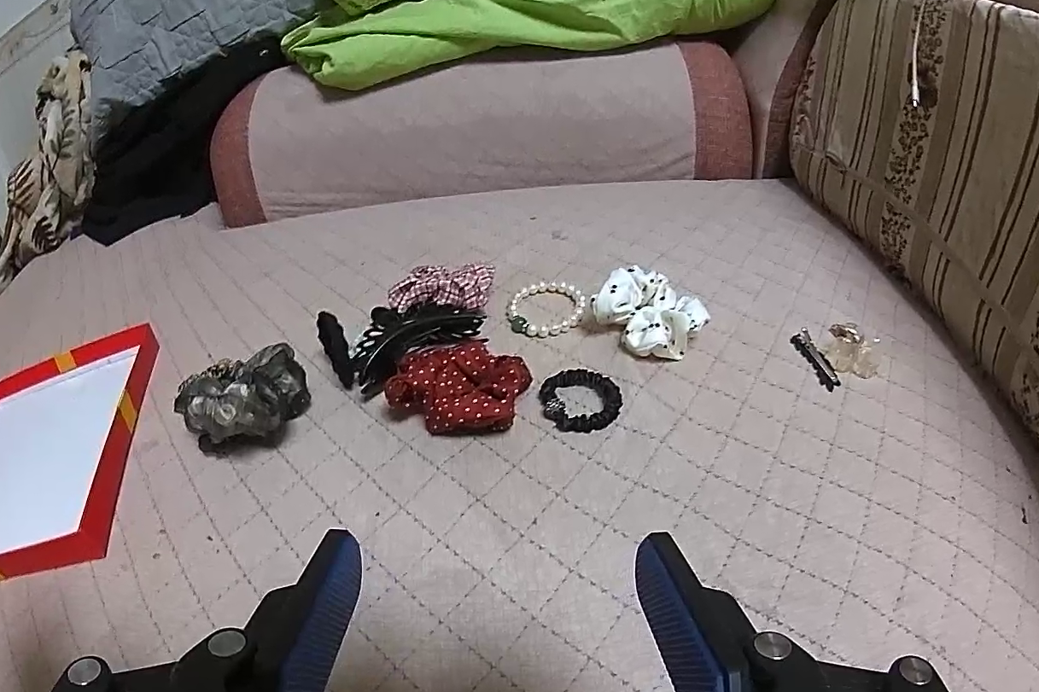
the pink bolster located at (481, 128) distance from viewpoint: 62.3 cm.
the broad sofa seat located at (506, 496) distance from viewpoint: 30.4 cm.
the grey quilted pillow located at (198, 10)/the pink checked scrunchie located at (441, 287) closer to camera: The pink checked scrunchie.
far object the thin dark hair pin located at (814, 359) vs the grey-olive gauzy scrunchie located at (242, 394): The thin dark hair pin.
